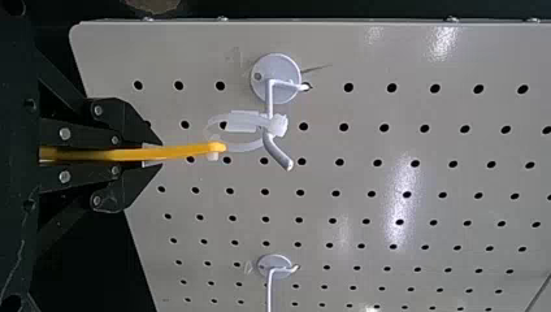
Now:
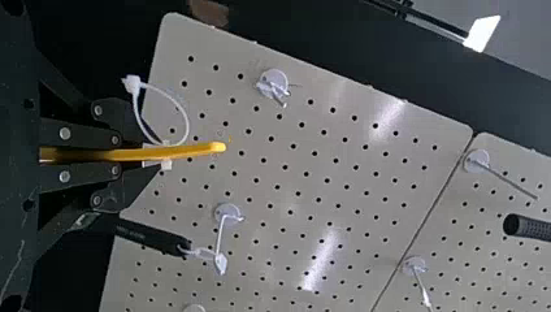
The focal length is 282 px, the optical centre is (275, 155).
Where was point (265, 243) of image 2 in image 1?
[337, 287]
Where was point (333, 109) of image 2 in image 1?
[392, 87]
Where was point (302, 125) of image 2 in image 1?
[344, 128]
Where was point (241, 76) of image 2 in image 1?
[220, 85]
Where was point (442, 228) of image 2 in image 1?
out of view
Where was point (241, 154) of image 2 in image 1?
[265, 191]
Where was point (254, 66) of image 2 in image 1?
[235, 61]
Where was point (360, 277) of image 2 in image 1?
[488, 299]
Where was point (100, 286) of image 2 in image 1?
out of view
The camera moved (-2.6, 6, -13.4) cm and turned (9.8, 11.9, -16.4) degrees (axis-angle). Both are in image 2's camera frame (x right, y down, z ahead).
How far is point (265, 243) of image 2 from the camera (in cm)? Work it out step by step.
Same point in image 1: (337, 287)
Lens distortion: small
Without the rotation = (337, 287) rotated by (-9.8, -11.9, 16.4) degrees = (231, 354)
Shift in y = 354 - 243 = 111 px
Pixels from centre = 354 - 155 = 199 px
Depth = (focal length * move down - pixels from centre * move ahead) / shift = (282 * 6 - 199 * (-13.4)) / 111 = (1692 - (-2666.6)) / 111 = 4358.6 / 111 = 39.3 cm
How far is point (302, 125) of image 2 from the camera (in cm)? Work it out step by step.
Same point in image 1: (344, 128)
Lens distortion: small
Without the rotation = (344, 128) rotated by (-9.8, -11.9, 16.4) degrees = (283, 188)
Shift in y = 188 - 125 = 63 px
Pixels from centre = 188 - 155 = 33 px
Depth = (focal length * move down - pixels from centre * move ahead) / shift = (282 * 6 - 33 * (-13.4)) / 63 = (1692 - (-442.2)) / 63 = 2134.2 / 63 = 33.9 cm
